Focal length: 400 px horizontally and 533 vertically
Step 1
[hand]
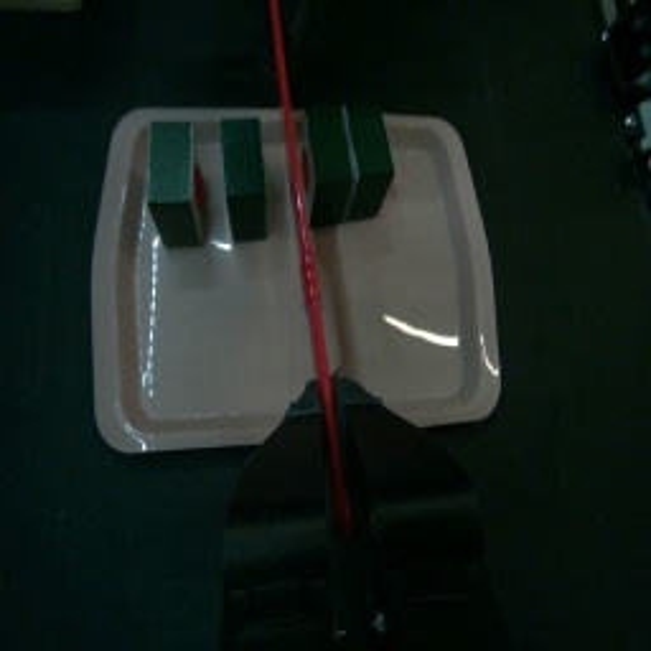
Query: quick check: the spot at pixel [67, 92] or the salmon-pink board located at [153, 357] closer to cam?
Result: the salmon-pink board located at [153, 357]
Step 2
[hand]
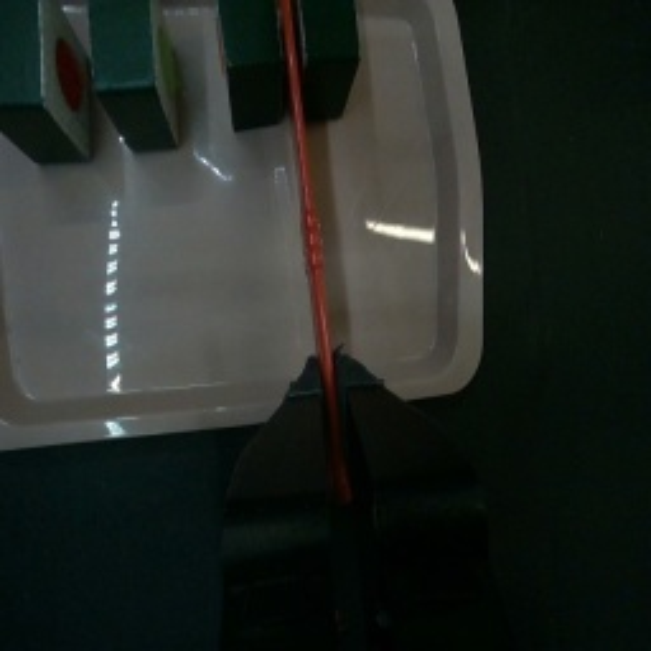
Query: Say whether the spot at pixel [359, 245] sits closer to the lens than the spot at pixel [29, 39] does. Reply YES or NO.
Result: NO
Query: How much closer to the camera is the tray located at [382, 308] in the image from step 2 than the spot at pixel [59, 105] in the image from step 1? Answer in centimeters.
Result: 6cm
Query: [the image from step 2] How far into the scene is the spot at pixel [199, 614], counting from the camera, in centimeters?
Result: around 15cm
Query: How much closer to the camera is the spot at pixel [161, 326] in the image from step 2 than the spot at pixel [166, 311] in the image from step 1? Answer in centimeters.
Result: 5cm
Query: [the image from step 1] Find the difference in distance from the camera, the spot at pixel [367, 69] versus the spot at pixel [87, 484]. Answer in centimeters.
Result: around 8cm
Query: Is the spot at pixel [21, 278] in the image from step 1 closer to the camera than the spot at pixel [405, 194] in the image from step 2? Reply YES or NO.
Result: NO
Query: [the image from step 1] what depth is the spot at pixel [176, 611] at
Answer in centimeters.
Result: around 17cm
